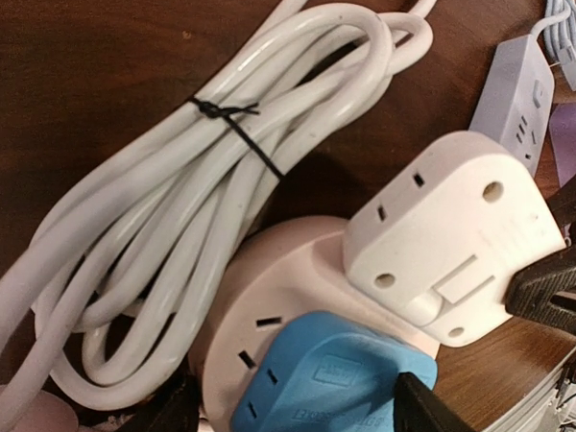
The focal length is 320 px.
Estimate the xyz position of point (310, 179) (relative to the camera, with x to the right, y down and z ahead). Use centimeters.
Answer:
(0.8, -1.4, 12.0)

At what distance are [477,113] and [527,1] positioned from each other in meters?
0.163

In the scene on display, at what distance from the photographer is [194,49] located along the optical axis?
0.097 metres

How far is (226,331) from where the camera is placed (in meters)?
0.083

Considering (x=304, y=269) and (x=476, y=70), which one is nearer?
(x=304, y=269)

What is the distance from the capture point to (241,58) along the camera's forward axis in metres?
0.087

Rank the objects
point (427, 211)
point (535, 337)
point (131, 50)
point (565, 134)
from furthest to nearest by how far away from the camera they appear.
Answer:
point (535, 337) → point (565, 134) → point (131, 50) → point (427, 211)

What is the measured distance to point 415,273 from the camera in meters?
0.077

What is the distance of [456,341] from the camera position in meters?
0.091

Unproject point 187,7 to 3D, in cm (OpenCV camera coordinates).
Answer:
(-3.5, -7.3, 9.3)

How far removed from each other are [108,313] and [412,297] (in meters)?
0.083

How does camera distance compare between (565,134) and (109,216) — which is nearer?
(109,216)

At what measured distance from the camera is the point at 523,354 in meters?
0.237

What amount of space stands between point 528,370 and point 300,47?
14.72 inches

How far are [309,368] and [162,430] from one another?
41mm

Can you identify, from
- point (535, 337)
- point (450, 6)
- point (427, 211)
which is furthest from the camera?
point (535, 337)

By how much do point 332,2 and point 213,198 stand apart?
0.098m

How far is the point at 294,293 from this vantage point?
90 millimetres

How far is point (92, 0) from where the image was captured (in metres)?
0.079

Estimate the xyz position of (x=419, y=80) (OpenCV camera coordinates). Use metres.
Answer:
(0.062, -0.065, 0.136)

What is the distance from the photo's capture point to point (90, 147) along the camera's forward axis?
8.8 centimetres

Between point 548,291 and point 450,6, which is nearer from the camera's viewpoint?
point 548,291

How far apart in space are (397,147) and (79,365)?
0.153 meters
